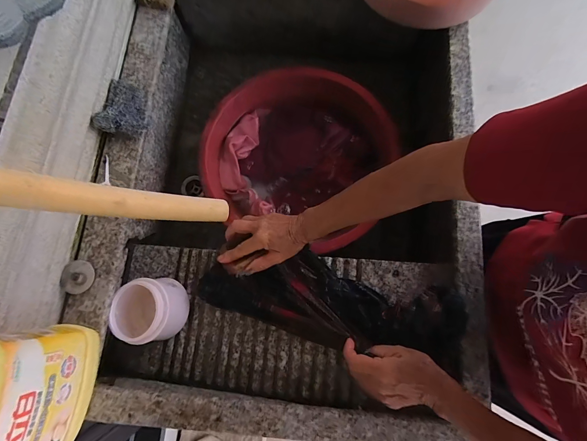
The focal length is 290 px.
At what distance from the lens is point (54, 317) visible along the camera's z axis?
0.412 metres

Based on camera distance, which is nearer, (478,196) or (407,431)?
(478,196)

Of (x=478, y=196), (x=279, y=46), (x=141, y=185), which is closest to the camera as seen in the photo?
(x=478, y=196)

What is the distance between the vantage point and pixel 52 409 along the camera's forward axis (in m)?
0.314

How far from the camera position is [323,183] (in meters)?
0.598

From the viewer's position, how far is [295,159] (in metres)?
0.620

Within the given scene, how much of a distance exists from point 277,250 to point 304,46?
1.816ft

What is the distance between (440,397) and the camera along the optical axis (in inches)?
13.72

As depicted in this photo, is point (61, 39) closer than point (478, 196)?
No

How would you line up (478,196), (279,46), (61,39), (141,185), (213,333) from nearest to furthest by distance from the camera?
(478,196)
(61,39)
(213,333)
(141,185)
(279,46)

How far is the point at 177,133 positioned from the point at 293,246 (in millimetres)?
429

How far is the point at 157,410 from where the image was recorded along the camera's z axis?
387 mm

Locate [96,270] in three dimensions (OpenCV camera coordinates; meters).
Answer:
(-0.289, 0.073, 0.430)

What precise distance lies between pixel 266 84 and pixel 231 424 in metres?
0.581

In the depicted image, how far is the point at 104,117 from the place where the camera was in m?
0.438

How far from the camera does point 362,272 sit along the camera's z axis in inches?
18.40

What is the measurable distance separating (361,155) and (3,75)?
0.540 meters

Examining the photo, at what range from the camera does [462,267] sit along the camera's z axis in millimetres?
420

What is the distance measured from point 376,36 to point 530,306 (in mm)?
639

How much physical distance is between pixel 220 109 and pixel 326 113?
217mm

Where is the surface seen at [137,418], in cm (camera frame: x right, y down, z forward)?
(-20.5, 26.0, 38.7)

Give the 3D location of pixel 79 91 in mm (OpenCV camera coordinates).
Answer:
(-298, -179, 409)

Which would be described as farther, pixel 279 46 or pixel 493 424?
pixel 279 46
